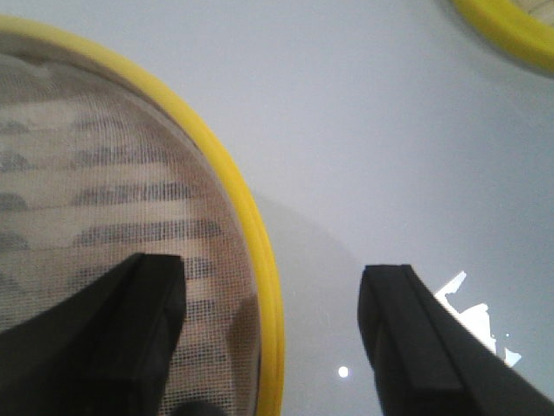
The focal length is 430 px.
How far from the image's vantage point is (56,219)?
0.161m

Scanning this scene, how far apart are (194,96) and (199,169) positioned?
0.111m

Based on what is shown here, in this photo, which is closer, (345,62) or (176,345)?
(176,345)

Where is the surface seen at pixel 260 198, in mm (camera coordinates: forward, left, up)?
(258, 10, 6)

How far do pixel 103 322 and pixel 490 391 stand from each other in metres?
0.068

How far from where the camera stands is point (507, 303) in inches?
9.85

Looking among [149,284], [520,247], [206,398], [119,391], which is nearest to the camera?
[119,391]

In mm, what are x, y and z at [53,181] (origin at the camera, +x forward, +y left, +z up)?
(164, 85, 10)

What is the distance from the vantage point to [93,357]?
76mm

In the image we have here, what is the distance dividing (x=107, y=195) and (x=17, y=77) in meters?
0.061

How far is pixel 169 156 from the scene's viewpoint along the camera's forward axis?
0.172 metres

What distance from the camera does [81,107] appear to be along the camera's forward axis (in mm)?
171

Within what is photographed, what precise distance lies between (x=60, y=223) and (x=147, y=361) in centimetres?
10.5

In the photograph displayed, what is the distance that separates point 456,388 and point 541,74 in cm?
27.5

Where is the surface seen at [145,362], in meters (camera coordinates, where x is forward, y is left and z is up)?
(0.076, 0.023, -0.026)

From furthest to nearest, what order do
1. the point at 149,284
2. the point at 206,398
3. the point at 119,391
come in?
the point at 206,398
the point at 149,284
the point at 119,391

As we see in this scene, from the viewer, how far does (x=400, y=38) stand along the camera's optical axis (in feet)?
0.912

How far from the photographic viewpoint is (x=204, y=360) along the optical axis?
0.164 meters

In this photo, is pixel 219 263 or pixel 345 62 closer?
pixel 219 263

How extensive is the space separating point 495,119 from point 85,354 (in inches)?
10.66

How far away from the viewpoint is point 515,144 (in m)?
0.267

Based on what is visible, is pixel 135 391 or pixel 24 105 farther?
pixel 24 105

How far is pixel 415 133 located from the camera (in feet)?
0.876
